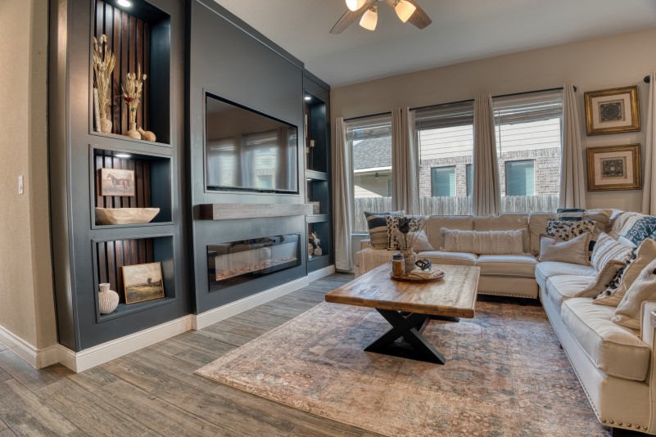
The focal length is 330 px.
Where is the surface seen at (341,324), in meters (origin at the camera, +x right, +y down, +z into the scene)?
(0.12, 0.90, 2.82)

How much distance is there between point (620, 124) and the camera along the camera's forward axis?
12.2 feet

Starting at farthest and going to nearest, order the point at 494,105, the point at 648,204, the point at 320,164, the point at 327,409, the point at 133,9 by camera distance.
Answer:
1. the point at 320,164
2. the point at 494,105
3. the point at 648,204
4. the point at 133,9
5. the point at 327,409

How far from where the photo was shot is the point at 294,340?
2516 millimetres

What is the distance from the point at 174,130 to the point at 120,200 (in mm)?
700

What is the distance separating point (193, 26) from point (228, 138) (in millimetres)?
956

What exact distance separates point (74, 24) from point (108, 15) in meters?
0.47

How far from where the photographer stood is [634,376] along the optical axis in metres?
1.37

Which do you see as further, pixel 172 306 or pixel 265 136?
pixel 265 136

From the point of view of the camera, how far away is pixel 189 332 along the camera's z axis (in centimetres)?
278

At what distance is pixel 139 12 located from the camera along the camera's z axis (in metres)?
2.65

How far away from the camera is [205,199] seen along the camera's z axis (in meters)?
2.92

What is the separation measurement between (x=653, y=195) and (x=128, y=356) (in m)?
5.09

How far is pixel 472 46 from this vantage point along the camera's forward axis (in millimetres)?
3961

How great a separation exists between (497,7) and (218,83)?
2.74 meters

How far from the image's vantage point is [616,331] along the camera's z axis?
147 centimetres

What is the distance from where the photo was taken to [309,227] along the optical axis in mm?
5027

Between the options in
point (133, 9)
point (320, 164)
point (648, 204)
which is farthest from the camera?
point (320, 164)

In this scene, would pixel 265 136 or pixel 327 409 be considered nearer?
pixel 327 409

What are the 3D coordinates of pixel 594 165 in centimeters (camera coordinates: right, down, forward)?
(307, -61, 382)

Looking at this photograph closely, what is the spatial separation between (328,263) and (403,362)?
9.98 ft

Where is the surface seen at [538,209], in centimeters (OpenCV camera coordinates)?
(258, -11, 406)

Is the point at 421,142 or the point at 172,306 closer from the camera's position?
the point at 172,306
